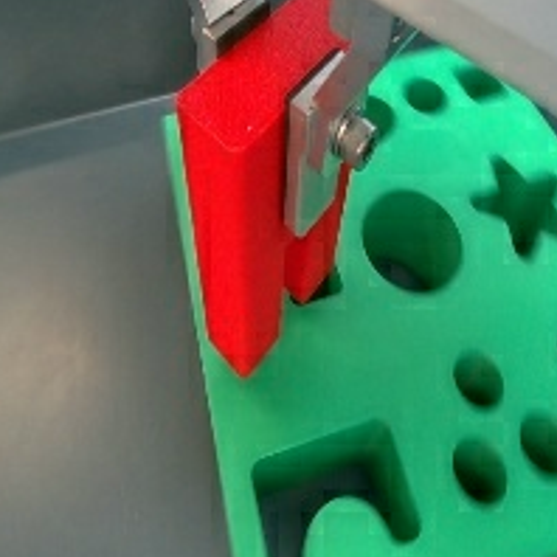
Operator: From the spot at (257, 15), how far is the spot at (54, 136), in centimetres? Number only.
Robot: 26.9
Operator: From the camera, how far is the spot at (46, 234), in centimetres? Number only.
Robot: 29.1
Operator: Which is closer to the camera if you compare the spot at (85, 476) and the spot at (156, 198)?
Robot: spot at (85, 476)
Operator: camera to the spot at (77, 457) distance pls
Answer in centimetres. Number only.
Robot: 23.1
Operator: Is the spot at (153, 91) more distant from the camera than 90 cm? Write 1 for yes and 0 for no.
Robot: 0
